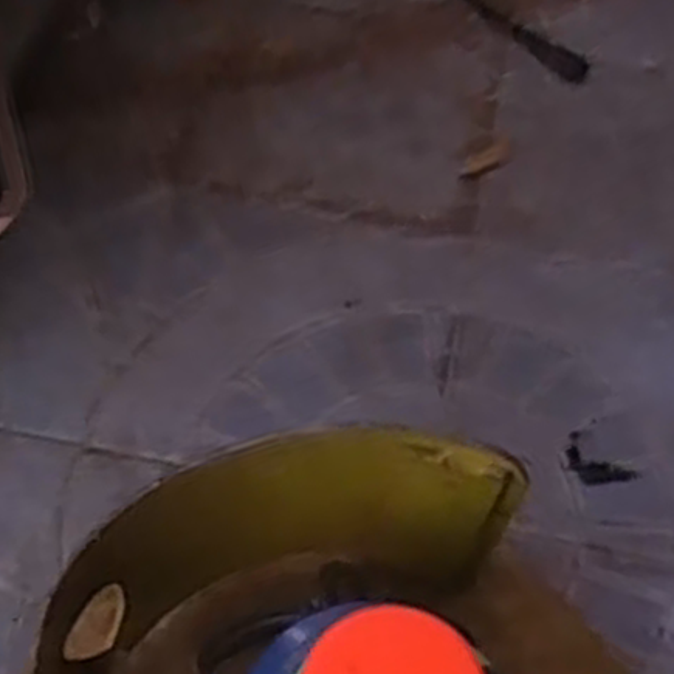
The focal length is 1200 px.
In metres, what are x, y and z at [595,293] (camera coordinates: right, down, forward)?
(0.157, -0.026, 0.736)

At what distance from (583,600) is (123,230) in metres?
0.359

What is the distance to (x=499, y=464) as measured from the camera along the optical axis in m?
0.359

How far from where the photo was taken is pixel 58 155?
0.780 meters

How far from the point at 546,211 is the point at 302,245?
0.161 meters

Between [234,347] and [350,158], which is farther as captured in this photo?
[350,158]

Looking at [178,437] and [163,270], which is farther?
[163,270]

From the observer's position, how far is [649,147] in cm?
80.8

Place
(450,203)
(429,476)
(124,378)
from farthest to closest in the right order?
(450,203)
(124,378)
(429,476)

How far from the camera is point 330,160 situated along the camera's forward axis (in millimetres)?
798

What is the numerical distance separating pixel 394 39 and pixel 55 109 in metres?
0.245

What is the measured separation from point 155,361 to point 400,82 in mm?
288

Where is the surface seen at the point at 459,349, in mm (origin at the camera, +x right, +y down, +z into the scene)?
(73, 8, 717)

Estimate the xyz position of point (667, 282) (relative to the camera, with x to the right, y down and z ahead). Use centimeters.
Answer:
(19.9, -3.2, 73.0)

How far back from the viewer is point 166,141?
78.9 centimetres

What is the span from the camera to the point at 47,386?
2.282 ft

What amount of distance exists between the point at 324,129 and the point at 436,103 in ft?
0.306

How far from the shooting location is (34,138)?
782mm

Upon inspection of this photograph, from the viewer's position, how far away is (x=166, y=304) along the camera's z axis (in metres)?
0.731

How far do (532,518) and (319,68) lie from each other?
1.148ft

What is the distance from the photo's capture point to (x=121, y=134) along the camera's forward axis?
78.8 centimetres

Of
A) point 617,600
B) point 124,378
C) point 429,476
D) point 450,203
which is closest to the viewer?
point 429,476

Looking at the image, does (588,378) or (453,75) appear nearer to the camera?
(588,378)
